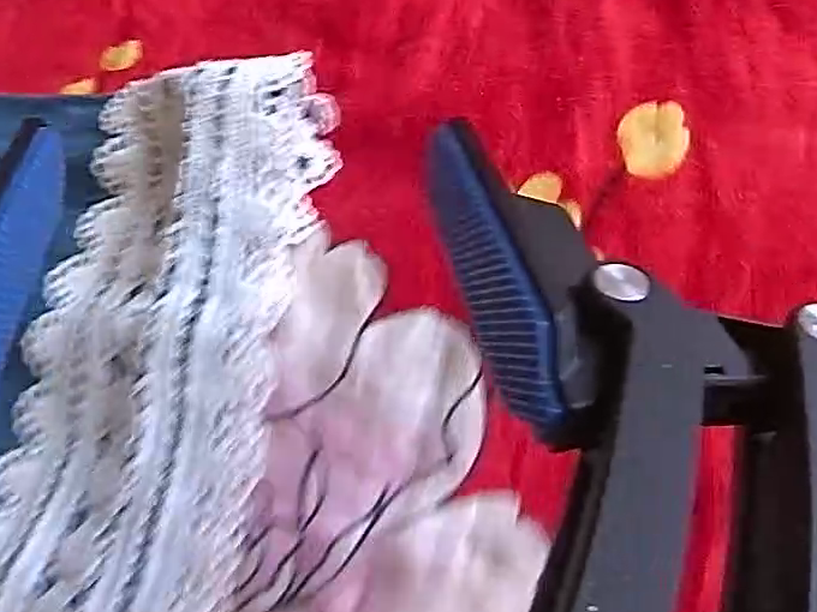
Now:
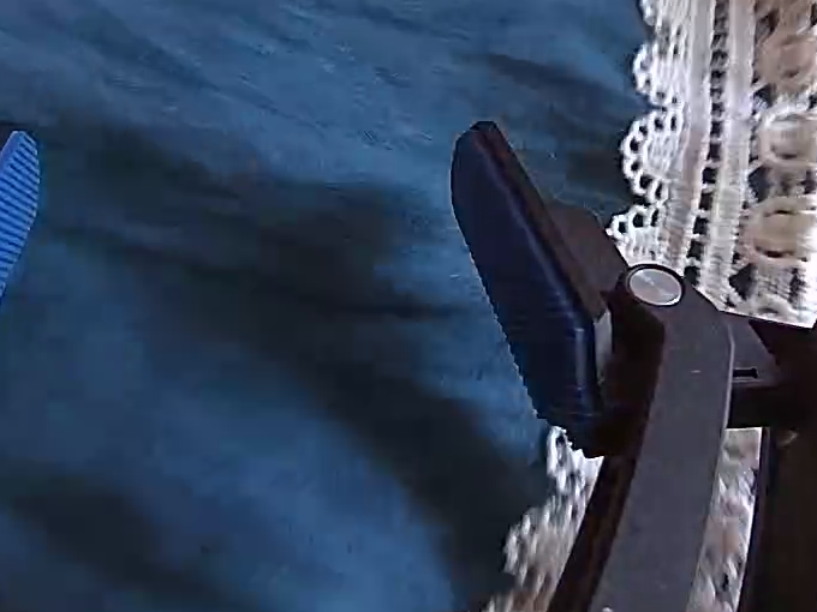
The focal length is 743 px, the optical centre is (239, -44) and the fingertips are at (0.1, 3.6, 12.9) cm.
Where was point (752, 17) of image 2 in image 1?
[152, 220]
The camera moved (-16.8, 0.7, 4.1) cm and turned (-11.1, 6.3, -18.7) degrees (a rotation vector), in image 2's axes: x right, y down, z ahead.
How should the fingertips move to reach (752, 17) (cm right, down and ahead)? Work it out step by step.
Match in image 1: (152, 220)
Lens distortion: too large to triangulate
Estimated depth ~ 13.3 cm
Right of the camera ~ 11.2 cm
Down from the camera ~ 1.3 cm
From the fingertips = (right, down, depth) - fingertips = (11.2, 1.3, 13.3) - (0.1, 3.6, 12.9) = (11.1, -2.3, 0.4) cm
Is that point where the fingertips would close? no
